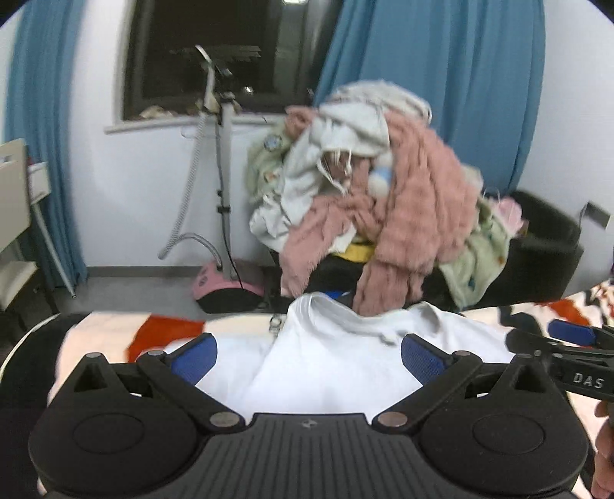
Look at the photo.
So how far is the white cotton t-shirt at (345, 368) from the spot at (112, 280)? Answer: 155.3 cm
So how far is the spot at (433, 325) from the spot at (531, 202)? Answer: 163.0 cm
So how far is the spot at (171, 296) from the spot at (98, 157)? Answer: 84.2 cm
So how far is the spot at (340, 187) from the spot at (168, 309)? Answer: 96.6 cm
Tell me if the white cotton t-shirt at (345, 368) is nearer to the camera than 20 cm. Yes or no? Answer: no
